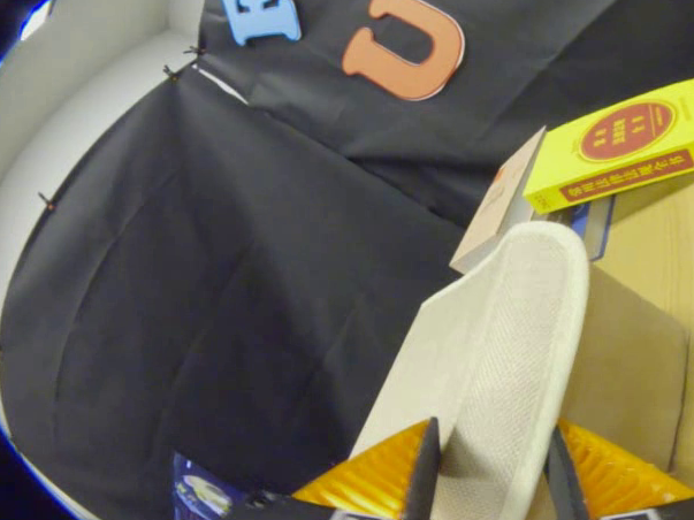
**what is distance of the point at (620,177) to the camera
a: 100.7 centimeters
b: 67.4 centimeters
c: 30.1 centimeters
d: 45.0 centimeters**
c

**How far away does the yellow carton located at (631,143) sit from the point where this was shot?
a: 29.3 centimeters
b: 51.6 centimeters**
a

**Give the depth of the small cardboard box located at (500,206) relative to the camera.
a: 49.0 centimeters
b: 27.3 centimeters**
a

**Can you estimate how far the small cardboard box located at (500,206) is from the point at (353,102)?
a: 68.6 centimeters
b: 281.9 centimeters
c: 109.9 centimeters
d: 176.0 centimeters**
a

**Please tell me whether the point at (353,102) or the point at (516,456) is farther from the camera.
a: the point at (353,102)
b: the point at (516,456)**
a

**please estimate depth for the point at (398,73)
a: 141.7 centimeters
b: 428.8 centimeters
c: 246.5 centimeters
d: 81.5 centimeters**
d

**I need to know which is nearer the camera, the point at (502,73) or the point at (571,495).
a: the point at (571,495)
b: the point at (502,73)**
a

